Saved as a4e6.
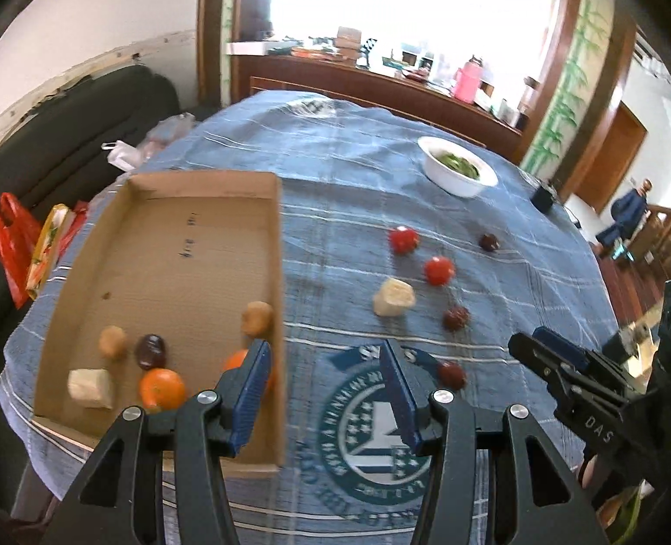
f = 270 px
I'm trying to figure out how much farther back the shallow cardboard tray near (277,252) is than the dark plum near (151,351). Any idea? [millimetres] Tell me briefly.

Looks like 76 mm.

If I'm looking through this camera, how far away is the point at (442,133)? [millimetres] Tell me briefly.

Close to 574 mm.

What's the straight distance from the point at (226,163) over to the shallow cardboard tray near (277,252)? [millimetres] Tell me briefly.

Around 222 mm.

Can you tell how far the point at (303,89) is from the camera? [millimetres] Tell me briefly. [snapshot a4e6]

Maybe 845 mm.

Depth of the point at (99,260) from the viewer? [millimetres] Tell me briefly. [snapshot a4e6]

Roughly 203 mm.

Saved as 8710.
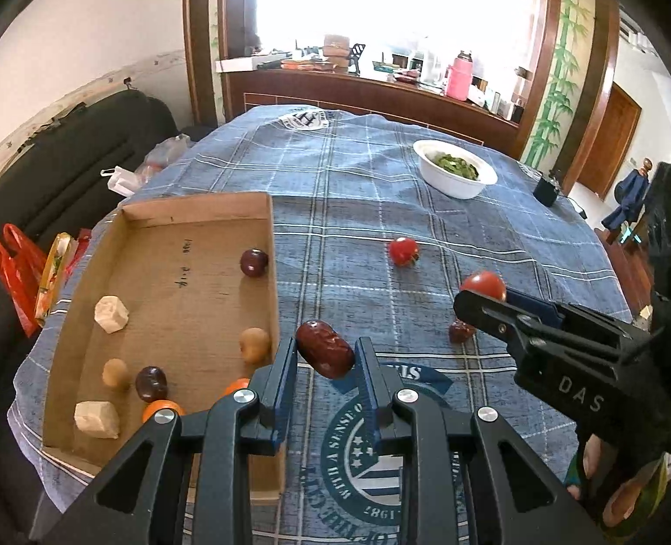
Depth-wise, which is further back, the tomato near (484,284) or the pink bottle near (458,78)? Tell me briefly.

the pink bottle

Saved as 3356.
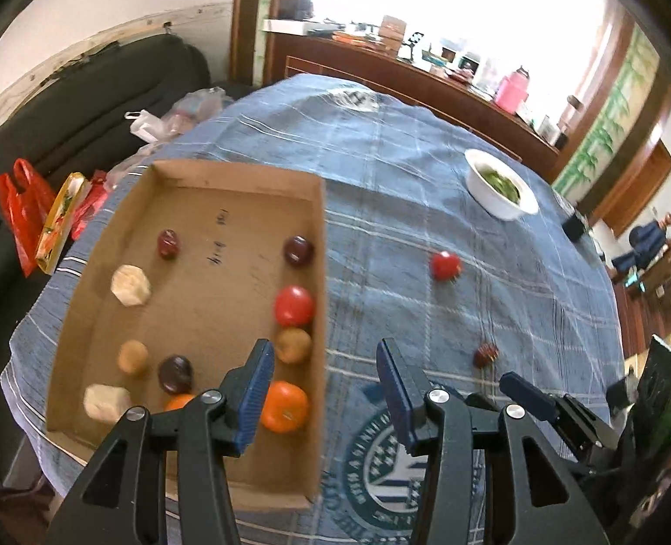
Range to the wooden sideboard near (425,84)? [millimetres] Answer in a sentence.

The depth is 662 mm.

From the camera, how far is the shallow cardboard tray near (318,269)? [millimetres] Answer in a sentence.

That's 223 mm.

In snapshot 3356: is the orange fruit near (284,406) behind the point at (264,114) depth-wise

Nope.

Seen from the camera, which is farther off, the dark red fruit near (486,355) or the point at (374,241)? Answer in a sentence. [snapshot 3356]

The point at (374,241) lies farther out.

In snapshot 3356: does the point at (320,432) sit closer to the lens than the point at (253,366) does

Nope.

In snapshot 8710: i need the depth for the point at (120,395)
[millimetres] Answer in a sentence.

I'd say 154 mm.

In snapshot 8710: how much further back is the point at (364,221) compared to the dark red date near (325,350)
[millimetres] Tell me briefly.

About 219 mm further away.

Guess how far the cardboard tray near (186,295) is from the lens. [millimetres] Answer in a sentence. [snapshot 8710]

It's about 230 mm away.

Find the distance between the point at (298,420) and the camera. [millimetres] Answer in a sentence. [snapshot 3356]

The point at (298,420) sits about 155 mm away.

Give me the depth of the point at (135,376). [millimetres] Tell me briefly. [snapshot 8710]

Depth: 169 mm.

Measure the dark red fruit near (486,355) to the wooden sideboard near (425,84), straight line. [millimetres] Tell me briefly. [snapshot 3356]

About 816 mm.

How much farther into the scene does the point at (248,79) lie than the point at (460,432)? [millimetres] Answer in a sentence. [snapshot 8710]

It's 801 mm farther away.

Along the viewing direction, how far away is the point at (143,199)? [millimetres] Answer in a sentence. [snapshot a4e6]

That's 276 mm.

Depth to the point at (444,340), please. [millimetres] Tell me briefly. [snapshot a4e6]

239 mm or so.

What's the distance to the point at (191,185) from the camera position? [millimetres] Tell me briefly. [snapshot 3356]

270 mm or so.

